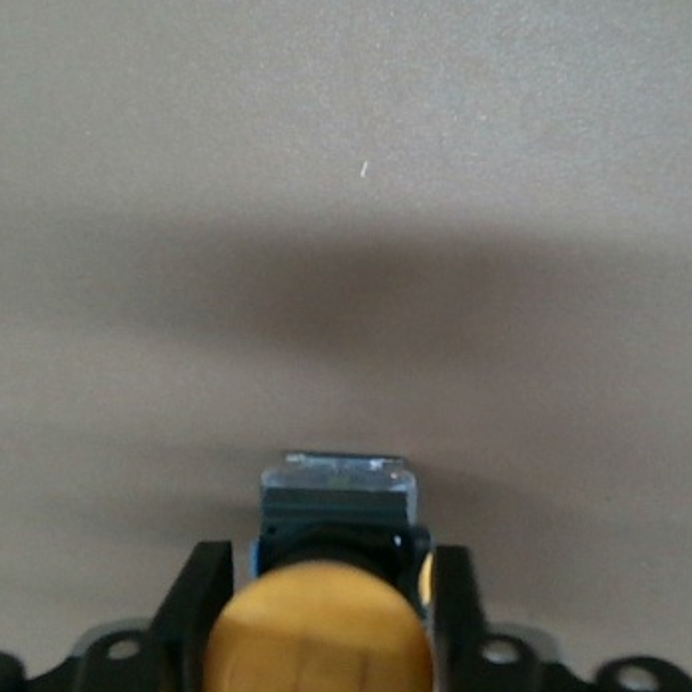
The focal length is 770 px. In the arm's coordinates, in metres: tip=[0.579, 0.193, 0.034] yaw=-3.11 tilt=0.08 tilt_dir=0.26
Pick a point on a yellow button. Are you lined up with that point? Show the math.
Yellow button: at (318, 667)
Spot straight below the gripper: (337, 591)
Gap right in the image ≈ 0.002 m
Gap up in the image ≈ 0.006 m, after correcting for the viewing angle (in raw pixels, the point is below the landing spot)
Image right, in the arm's axes = (cos(yaw), sin(yaw)) = (cos(-3.11), sin(-3.11)) = (-1.000, -0.032)
Image up, in the arm's axes = (-sin(yaw), cos(yaw)) = (0.032, -1.000)
Move = gap right × image right + gap up × image up = 0.002 × (-1.000, -0.032) + 0.006 × (0.032, -1.000) = (-0.002, -0.006) m
New position = tip + move = (0.579, 0.193) + (-0.002, -0.006) = (0.577, 0.187) m
Length of the move = √((-0.002)² + (-0.006)²) = 0.006 m
Lined up (within 0.02 m)? 0.006 < 0.02, so yes
